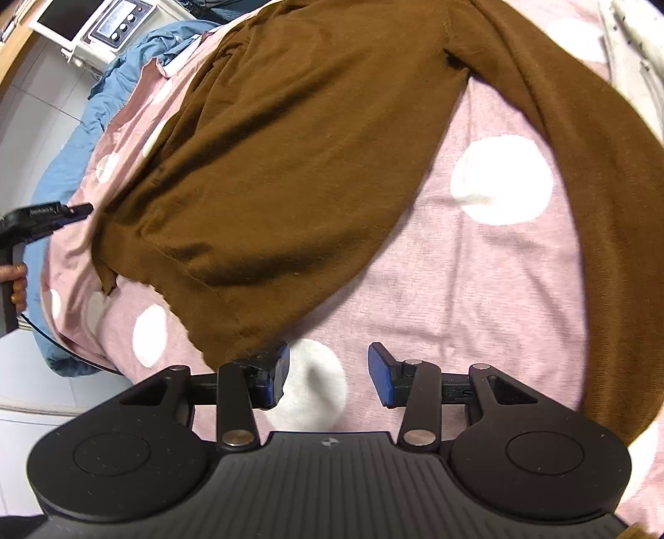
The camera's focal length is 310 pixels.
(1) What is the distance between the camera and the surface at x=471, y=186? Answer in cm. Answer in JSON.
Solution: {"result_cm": 17.0}
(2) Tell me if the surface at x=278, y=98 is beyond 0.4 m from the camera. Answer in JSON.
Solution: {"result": false}
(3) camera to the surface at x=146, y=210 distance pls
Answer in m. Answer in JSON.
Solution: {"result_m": 0.343}
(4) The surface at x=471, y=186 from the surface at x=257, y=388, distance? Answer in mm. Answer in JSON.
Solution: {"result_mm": 162}
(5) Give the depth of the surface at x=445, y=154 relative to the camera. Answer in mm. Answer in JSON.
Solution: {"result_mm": 183}
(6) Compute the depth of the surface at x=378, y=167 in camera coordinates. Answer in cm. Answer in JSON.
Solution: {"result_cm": 19.7}
